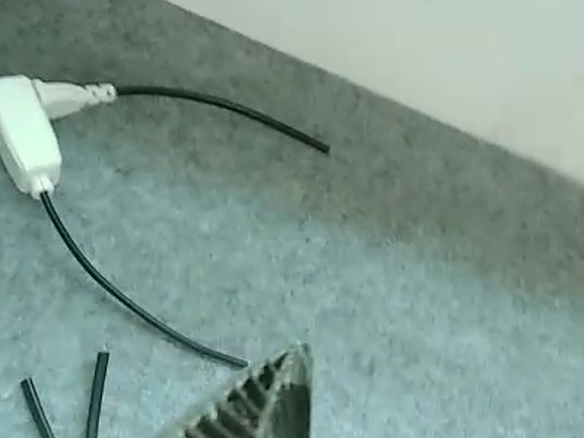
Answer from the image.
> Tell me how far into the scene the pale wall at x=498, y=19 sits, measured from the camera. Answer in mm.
360 millimetres.
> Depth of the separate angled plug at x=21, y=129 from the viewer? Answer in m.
Roughly 0.322 metres.
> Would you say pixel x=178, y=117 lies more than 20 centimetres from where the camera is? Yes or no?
yes
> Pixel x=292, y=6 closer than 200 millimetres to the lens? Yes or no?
no
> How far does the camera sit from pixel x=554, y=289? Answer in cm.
43.3 centimetres or so.
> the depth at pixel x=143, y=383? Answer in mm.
Estimated at 326 millimetres.
